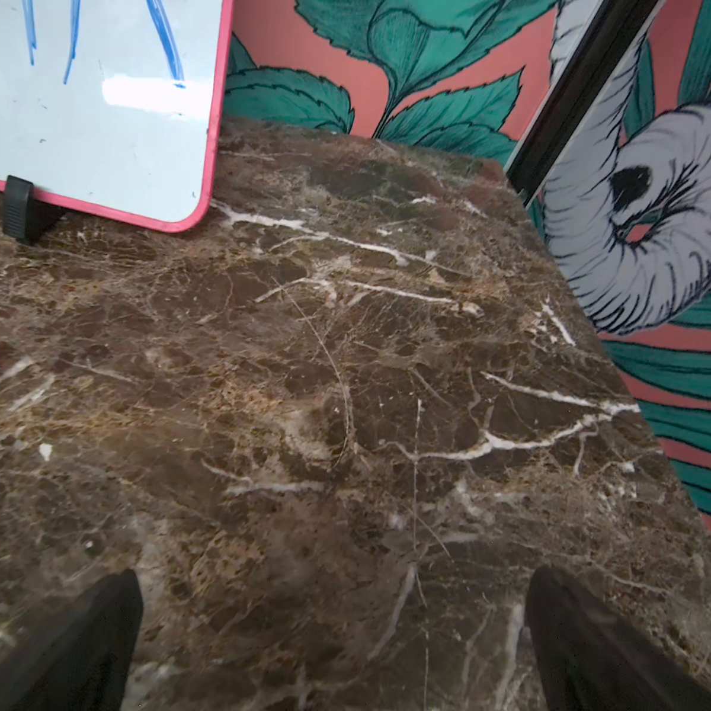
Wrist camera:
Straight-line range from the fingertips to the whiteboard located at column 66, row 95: eleven inches.
